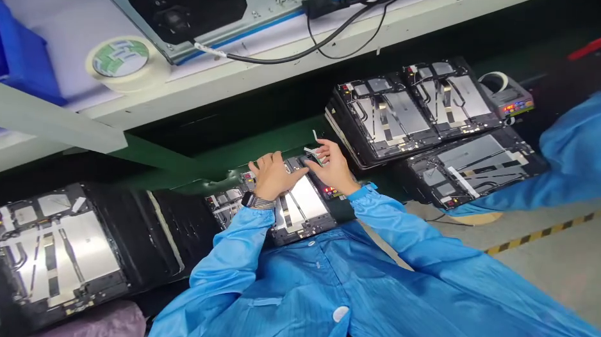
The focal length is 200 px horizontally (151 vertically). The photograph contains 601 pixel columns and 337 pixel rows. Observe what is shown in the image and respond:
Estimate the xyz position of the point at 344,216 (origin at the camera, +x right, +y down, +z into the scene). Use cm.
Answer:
(13.0, 19.0, 59.1)

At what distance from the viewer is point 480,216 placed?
3.102 ft

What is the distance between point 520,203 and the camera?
76.6 cm

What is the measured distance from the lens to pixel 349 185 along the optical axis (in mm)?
410

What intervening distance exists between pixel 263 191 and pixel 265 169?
0.076 metres

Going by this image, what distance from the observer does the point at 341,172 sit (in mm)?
415

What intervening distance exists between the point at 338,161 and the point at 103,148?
402mm

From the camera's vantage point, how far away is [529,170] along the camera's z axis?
1.438 ft

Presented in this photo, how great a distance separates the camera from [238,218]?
0.352 metres

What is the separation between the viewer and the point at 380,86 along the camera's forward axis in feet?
1.543

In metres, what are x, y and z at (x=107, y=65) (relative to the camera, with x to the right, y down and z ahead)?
(-0.279, -0.195, 0.299)

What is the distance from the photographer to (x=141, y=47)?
0.957ft

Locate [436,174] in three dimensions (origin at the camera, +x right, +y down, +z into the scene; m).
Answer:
(0.296, 0.019, 0.442)

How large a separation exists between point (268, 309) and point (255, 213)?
0.595 feet

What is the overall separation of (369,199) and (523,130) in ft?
2.613

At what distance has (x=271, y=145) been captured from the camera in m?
0.803

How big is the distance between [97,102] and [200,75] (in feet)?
0.516

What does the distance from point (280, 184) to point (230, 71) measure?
0.252 m
